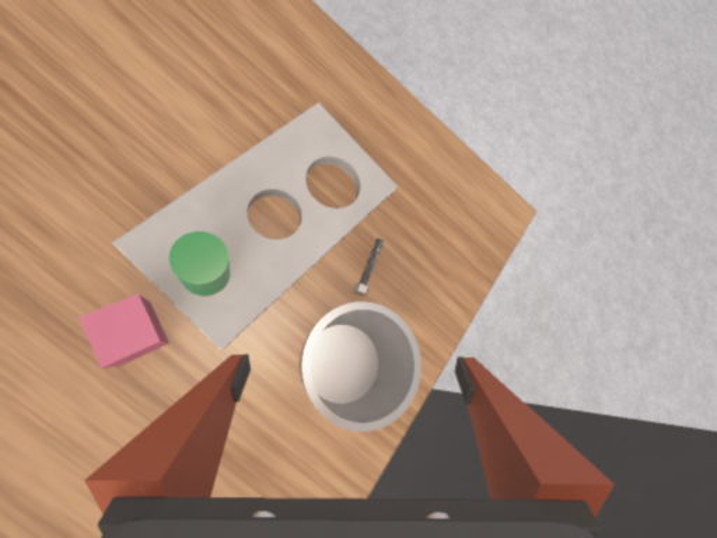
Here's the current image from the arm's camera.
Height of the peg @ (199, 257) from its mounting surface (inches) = 1.4
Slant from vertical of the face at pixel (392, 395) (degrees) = 5
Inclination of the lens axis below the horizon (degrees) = 67
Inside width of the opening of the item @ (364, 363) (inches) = 2.2
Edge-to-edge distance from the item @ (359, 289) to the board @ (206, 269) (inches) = 0.6
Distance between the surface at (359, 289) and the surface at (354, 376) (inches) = 2.2
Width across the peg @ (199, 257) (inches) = 1.1
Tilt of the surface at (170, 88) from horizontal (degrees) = 0
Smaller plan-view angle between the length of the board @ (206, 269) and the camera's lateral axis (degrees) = 47
